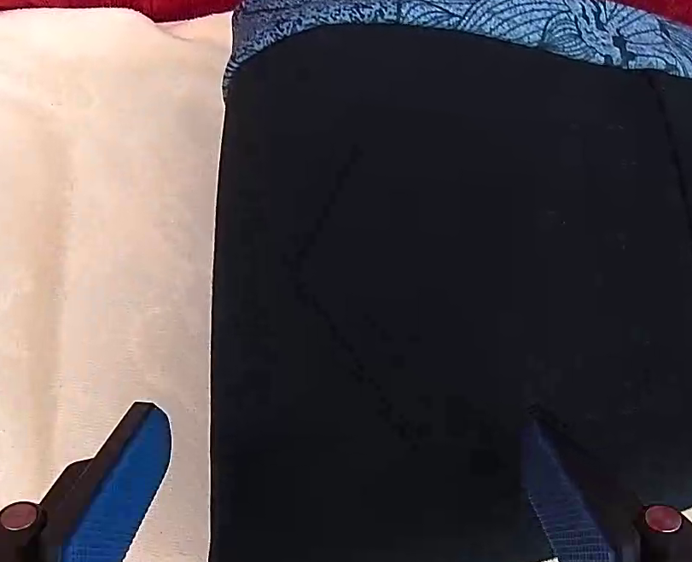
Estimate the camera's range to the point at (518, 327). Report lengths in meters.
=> 0.13 meters
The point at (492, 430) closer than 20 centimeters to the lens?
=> yes
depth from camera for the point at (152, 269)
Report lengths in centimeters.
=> 20 centimeters
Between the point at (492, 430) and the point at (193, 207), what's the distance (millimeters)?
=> 149 millimeters
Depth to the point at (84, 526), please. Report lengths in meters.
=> 0.07 meters
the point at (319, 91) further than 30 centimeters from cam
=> no
